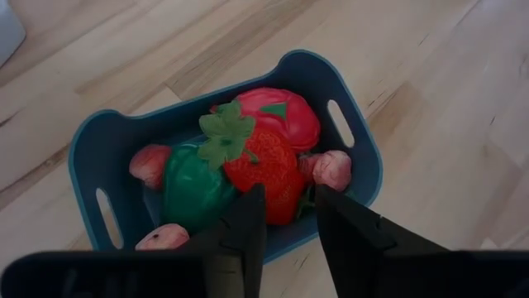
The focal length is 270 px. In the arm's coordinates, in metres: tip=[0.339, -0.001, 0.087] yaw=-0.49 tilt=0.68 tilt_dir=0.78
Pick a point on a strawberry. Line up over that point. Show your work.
Strawberry: pixel (264, 170)
Where the gripper would land: (251, 213)
Offset right in the image ≈ -0.004 m
Offset up in the image ≈ 0.020 m
Image right, in the arm's axes = (cos(yaw), sin(yaw)) = (cos(-0.49), sin(-0.49)) = (0.882, -0.471)
Image up, in the arm's axes = (-sin(yaw), cos(yaw)) = (0.471, 0.882)
Move = offset right × image right + offset up × image up = -0.004 × (0.882, -0.471) + 0.020 × (0.471, 0.882) = (0.006, 0.020) m
Target = tip + move = (0.339, -0.001) + (0.006, 0.020) = (0.345, 0.019) m
Distance to move = √(0.006² + 0.020²) = 0.021 m
Lined up already (within 0.02 m)? 0.021 ≥ 0.02, so no
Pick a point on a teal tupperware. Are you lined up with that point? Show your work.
Teal tupperware: pixel (360, 148)
Where the gripper would land: (251, 213)
Offset right in the image ≈ 0.058 m
Offset up in the image ≈ 0.036 m
Image right, in the arm's axes = (cos(yaw), sin(yaw)) = (cos(-0.49), sin(-0.49)) = (0.882, -0.471)
Image up, in the arm's axes = (-sin(yaw), cos(yaw)) = (0.471, 0.882)
Move = offset right × image right + offset up × image up = 0.058 × (0.882, -0.471) + 0.036 × (0.471, 0.882) = (0.068, 0.004) m
Target = tip + move = (0.339, -0.001) + (0.068, 0.004) = (0.407, 0.003) m
Distance to move = √(0.068² + 0.004²) = 0.068 m
Lined up (within 0.02 m)? 0.068 ≥ 0.02, so no
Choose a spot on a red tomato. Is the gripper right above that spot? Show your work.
Red tomato: pixel (280, 115)
Where the gripper would land: (251, 213)
Offset right in the image ≈ 0.006 m
Offset up in the image ≈ 0.054 m
Image right, in the arm's axes = (cos(yaw), sin(yaw)) = (cos(-0.49), sin(-0.49)) = (0.882, -0.471)
Image up, in the arm's axes = (-sin(yaw), cos(yaw)) = (0.471, 0.882)
Move = offset right × image right + offset up × image up = 0.006 × (0.882, -0.471) + 0.054 × (0.471, 0.882) = (0.031, 0.045) m
Target = tip + move = (0.339, -0.001) + (0.031, 0.045) = (0.370, 0.044) m
Distance to move = √(0.031² + 0.045²) = 0.055 m
Lined up (within 0.02 m)? 0.055 ≥ 0.02, so no
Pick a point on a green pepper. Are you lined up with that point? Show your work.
Green pepper: pixel (194, 186)
Where the gripper would land: (251, 213)
Offset right in the image ≈ -0.041 m
Offset up in the image ≈ 0.011 m
Image right, in the arm's axes = (cos(yaw), sin(yaw)) = (cos(-0.49), sin(-0.49)) = (0.882, -0.471)
Image up, in the arm's axes = (-sin(yaw), cos(yaw)) = (0.471, 0.882)
Move = offset right × image right + offset up × image up = -0.041 × (0.882, -0.471) + 0.011 × (0.471, 0.882) = (-0.031, 0.029) m
Target = tip + move = (0.339, -0.001) + (-0.031, 0.029) = (0.308, 0.028) m
Distance to move = √((-0.031)² + 0.029²) = 0.042 m
Lined up (within 0.02 m)? 0.042 ≥ 0.02, so no
